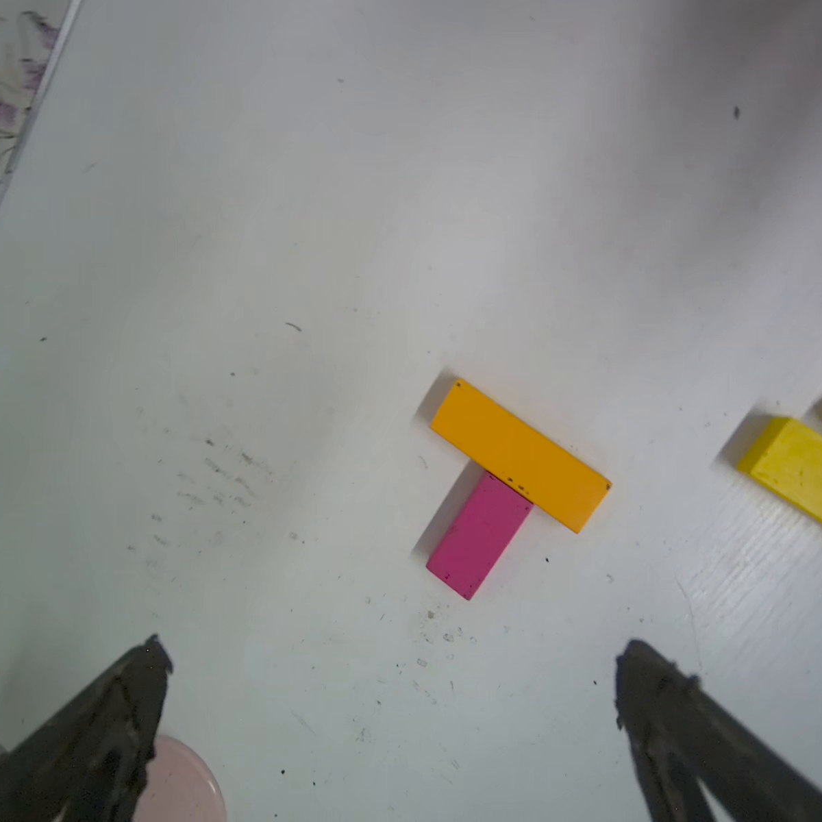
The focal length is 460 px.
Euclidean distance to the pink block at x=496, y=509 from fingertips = 6.0in.
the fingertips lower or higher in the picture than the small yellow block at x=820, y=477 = Lower.
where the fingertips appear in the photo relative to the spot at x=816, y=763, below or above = Above.
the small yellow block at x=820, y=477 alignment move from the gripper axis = Right: 7.5in, then down: 1.2in.
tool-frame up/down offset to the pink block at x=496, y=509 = Down: 2.5in.
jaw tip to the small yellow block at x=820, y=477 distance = 8.7in.
